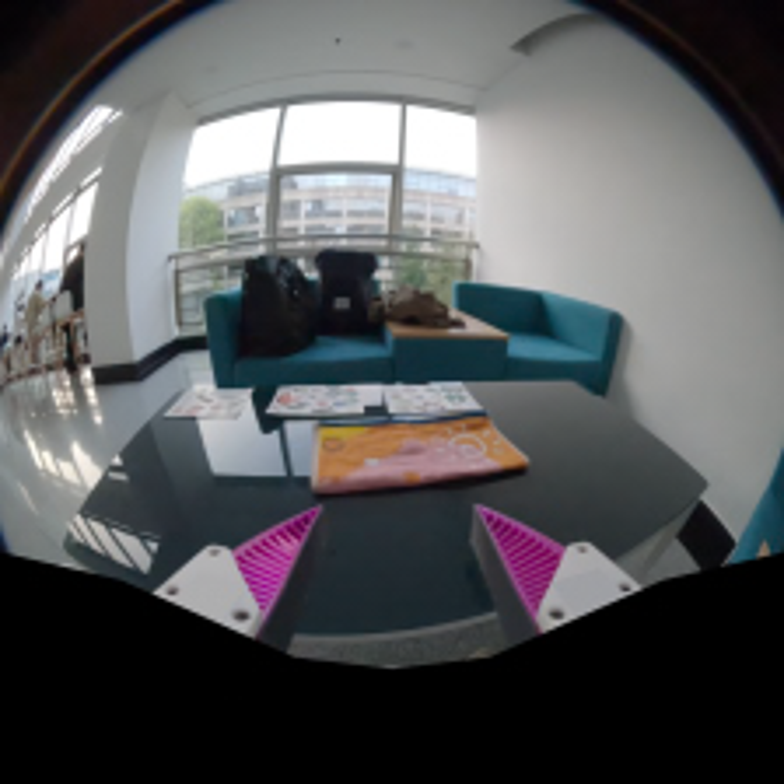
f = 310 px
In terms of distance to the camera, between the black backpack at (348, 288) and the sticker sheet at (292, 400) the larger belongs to the black backpack.
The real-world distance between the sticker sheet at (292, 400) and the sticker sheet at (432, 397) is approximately 325 mm.
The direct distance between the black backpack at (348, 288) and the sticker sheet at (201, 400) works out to 940 mm.
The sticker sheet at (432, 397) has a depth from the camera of 718 mm.
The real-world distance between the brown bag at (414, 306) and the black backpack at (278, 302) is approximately 511 mm.
